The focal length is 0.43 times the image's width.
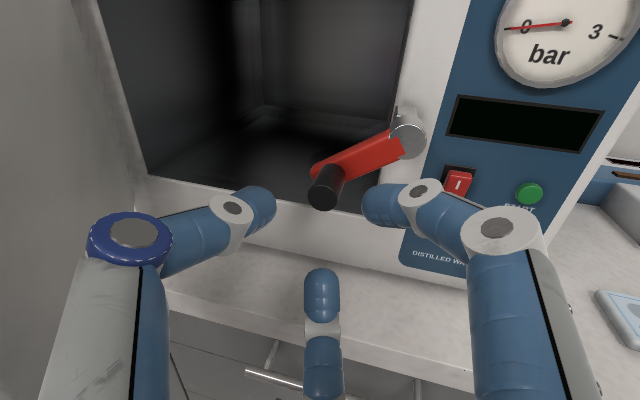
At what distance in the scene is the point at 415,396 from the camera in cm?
29.4

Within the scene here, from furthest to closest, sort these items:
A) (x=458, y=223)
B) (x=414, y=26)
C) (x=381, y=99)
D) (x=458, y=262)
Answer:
(x=381, y=99)
(x=458, y=262)
(x=414, y=26)
(x=458, y=223)

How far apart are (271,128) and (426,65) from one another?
28.7cm

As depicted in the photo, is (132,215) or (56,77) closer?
(132,215)

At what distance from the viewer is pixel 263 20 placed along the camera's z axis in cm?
46.5

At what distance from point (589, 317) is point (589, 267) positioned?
84mm

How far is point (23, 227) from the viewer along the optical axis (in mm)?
92

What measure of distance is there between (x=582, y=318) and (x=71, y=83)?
17.12 inches

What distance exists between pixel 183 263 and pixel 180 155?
0.292 meters

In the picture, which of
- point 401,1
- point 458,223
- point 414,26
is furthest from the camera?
point 401,1

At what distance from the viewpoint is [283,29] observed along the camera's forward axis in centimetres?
46.4

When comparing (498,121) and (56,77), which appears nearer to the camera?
(56,77)

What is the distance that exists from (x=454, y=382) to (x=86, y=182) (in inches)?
11.45

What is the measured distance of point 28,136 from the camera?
0.107m

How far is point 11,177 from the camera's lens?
0.091 m

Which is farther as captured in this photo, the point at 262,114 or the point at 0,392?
the point at 262,114

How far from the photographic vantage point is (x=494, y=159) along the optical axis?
202mm

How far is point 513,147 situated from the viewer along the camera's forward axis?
195 millimetres

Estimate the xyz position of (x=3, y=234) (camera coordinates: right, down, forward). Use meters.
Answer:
(-0.090, 0.010, 0.082)

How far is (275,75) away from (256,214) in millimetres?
458

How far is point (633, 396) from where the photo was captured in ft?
0.686

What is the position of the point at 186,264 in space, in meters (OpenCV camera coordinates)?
(-0.038, 0.019, 0.083)

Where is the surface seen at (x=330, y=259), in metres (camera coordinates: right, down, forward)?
(0.011, 0.060, 0.291)
